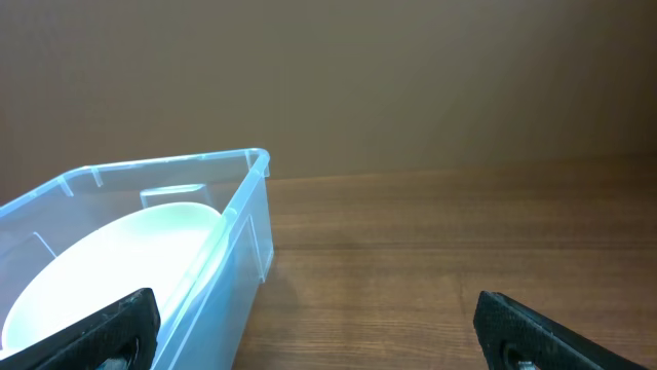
the container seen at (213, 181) lateral position vs fingertips ... left: 14cm
the container offset from the fingertips along pointing direction ... 31cm
